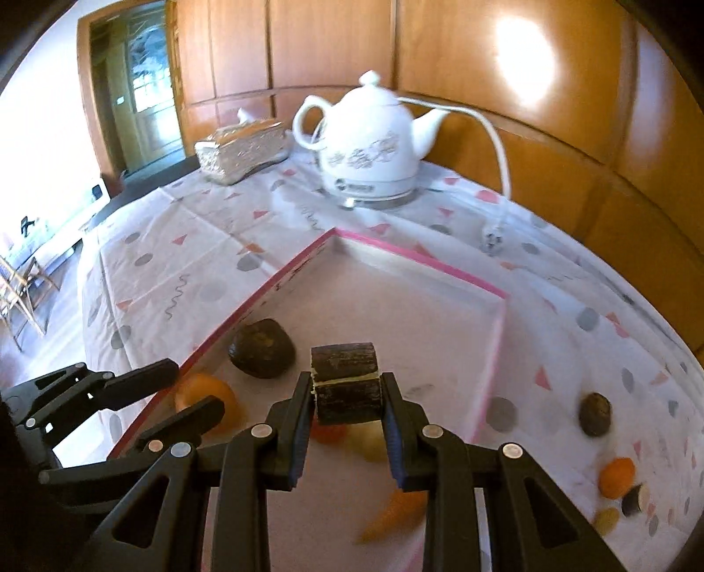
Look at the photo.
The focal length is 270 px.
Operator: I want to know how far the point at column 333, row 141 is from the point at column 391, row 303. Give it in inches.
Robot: 9.4 in
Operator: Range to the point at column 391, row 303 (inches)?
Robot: 9.5 in
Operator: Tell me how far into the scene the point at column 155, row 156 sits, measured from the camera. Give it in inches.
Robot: 106.6 in
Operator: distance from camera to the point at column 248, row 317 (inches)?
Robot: 8.3 in
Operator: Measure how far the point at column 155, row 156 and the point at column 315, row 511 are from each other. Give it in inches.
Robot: 171.9 in
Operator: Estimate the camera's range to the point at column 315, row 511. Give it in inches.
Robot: 5.1 in
